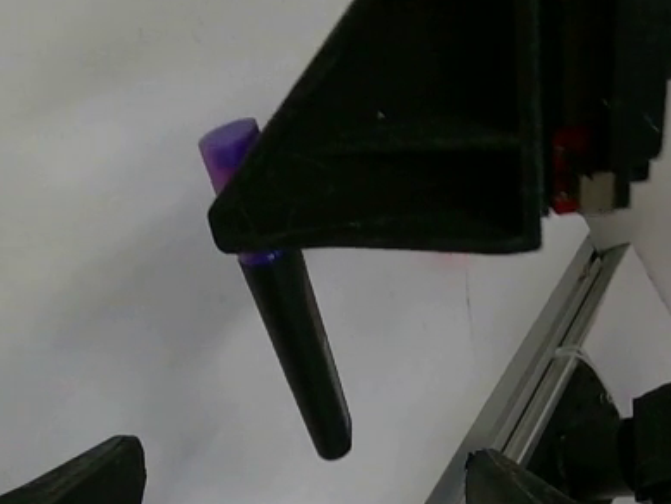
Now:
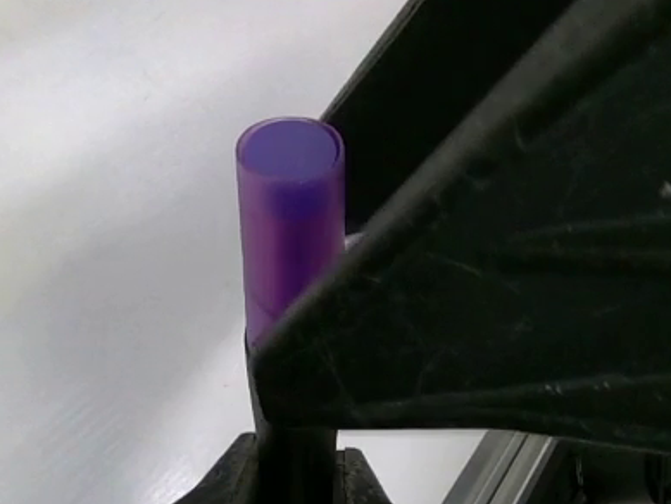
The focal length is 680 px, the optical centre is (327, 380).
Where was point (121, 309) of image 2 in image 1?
[129, 322]
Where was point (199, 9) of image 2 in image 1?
[188, 66]
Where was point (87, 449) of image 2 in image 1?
hidden
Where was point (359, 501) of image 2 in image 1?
on the gripper
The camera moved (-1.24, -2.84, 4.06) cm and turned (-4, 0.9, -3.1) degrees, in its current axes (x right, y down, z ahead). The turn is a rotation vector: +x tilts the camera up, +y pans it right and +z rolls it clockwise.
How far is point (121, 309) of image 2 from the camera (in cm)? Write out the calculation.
In image 1: (129, 322)
Lens distortion: small
Without the rotation = (129, 322) rotated by (4, -0.9, 3.1) degrees = (120, 262)
Disparity in y = 262 − 309 = -47 px
Pixels from centre = 262 − 380 = -118 px
Depth = (focal length × move down − pixels from centre × move ahead) / disparity = (680 × (-2.84) − (-118) × 4.06) / (-47) = (-1931.2 − (-479.08)) / (-47) = -1452.12 / (-47) = 30.9 cm
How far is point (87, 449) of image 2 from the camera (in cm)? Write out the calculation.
In image 1: hidden, so can't triangulate
Estimated depth ≈ 28.7 cm
